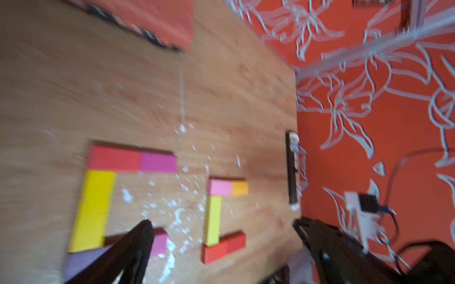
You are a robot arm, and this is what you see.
Q: Is the long yellow block at x=87, y=239 positioned to the left or right of the gripper in this frame? Use a full sentence.
A: Measured against the claw, the long yellow block at x=87, y=239 lies left.
Q: Give me the range from the camera to the purple block at x=79, y=260. Use a full sentence.
A: The camera depth at the purple block at x=79, y=260 is 0.189m.
Q: If the gripper moves 0.3m in the direction it points, is it still short of the orange block at x=214, y=252, or not? Yes or no?
A: no
Q: If the end effector should aim straight at the purple block at x=79, y=260, what in-plane move is needed? Use a full sentence.
A: Getting the TCP in line with the purple block at x=79, y=260 takes 0.178m to the left and 0.120m down.
Q: Camera-to-pink block at x=155, y=162 range? Use a full sentence.
A: From the viewpoint of this photo, the pink block at x=155, y=162 is 0.261m away.
Q: how far is the pink block at x=155, y=162 off the gripper centerline, left or right? Use a full sentence.
A: Compared with the fingertips, the pink block at x=155, y=162 sits off to the side by 0.122m to the left.
Q: wrist cam: the long yellow block at x=87, y=239 above or below the jaws' center line, how far
Use a full sentence.
A: Looking through the wrist camera, the vertical separation between the gripper's forward line and the long yellow block at x=87, y=239 is 0.105m down.
Q: In the approach direction, what's the distance between the fingertips and the long yellow block at x=87, y=239? Use a full sentence.
A: In the gripper's forward direction, the gap from the tips to the long yellow block at x=87, y=239 measures 0.060m.
